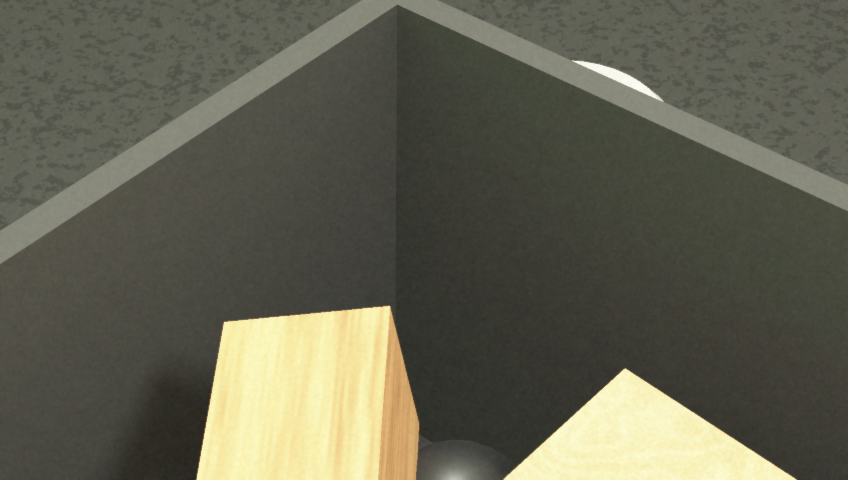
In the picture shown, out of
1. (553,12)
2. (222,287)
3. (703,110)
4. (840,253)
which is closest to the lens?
(840,253)

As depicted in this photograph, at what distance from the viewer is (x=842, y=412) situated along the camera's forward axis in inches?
16.75

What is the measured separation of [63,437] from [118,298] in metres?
0.039

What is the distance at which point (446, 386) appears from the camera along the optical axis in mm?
534

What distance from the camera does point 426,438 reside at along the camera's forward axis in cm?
55.7

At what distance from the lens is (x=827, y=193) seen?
0.395m

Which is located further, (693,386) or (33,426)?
(693,386)

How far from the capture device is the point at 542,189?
45.6cm

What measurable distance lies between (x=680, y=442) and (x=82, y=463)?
0.159 m

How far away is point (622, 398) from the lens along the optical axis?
37.6 centimetres

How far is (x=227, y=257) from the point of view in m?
0.442

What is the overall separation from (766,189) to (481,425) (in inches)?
6.38

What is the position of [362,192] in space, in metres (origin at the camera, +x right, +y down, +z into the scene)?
(-0.018, -0.014, 0.483)

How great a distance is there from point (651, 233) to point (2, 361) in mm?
169

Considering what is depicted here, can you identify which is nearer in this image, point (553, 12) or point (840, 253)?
point (840, 253)

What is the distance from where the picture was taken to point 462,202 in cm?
48.1

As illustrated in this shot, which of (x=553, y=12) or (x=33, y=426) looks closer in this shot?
(x=33, y=426)

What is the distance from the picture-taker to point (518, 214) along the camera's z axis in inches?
18.40

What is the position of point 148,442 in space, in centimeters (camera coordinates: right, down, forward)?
(-7.5, 5.5, 45.0)

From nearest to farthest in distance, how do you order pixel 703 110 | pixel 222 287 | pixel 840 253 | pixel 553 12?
pixel 840 253
pixel 222 287
pixel 703 110
pixel 553 12

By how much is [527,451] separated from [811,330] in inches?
5.20

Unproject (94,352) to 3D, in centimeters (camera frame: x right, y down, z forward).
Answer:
(-8.3, 2.8, 41.3)

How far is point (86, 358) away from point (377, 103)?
114mm
